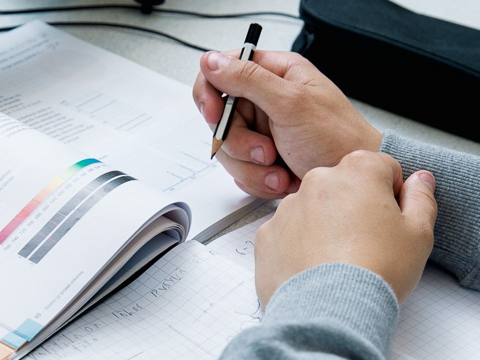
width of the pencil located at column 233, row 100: 0.8 cm
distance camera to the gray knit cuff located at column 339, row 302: 63.2 cm
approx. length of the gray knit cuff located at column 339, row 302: 6.9 cm
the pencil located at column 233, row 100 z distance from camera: 82.2 cm
